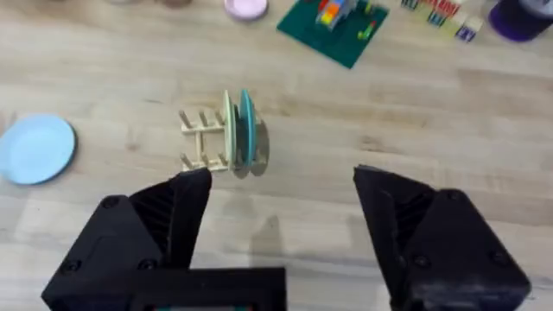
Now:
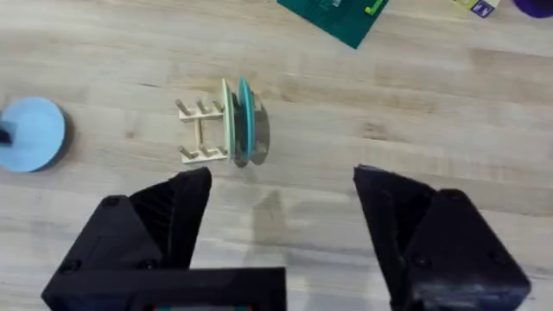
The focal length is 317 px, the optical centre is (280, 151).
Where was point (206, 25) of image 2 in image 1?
[210, 48]
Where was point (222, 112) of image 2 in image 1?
[223, 124]
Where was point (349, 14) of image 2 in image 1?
[343, 38]
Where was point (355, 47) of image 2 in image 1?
[350, 67]
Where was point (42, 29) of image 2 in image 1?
[55, 51]
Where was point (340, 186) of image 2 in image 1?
[338, 196]
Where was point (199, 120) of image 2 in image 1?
[200, 133]
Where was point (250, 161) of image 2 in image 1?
[250, 173]
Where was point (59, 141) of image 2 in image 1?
[63, 153]
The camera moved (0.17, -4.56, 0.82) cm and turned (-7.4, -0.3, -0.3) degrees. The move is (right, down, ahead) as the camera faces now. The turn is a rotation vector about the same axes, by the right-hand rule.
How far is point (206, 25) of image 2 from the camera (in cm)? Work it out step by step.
Match in image 1: (210, 48)
Lens distortion: small
Without the rotation = (210, 48) rotated by (7.4, 0.3, 0.3) degrees = (209, 0)
Shift in y = 0 - 25 = -25 px
Pixels from centre = 0 - 151 = -151 px
Depth = (focal length × move down - pixels from centre × move ahead) / shift = (317 × (-4.56) - (-151) × 0.82) / (-25) = (-1445.52 - (-123.82)) / (-25) = -1321.7 / (-25) = 52.9 cm
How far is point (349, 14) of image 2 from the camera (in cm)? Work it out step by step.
Match in image 1: (343, 38)
Lens distortion: small
Without the rotation = (343, 38) rotated by (7.4, 0.3, 0.3) degrees = (349, -10)
Shift in y = -10 - 14 = -24 px
Pixels from centre = -10 - 151 = -161 px
Depth = (focal length × move down - pixels from centre × move ahead) / shift = (317 × (-4.56) - (-161) × 0.82) / (-24) = (-1445.52 - (-132.02)) / (-24) = -1313.5 / (-24) = 54.7 cm
